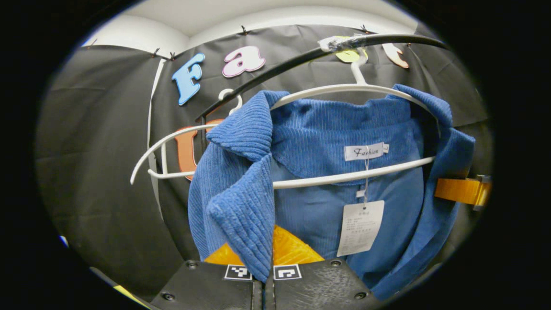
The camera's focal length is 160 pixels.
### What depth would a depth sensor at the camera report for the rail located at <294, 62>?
About 169 millimetres

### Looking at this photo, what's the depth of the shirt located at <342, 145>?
About 136 millimetres

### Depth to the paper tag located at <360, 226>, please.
About 134 millimetres

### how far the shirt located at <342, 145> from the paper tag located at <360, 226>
About 105 millimetres

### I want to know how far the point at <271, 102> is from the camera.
About 129 millimetres

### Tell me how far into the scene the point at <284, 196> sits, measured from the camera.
About 148 millimetres

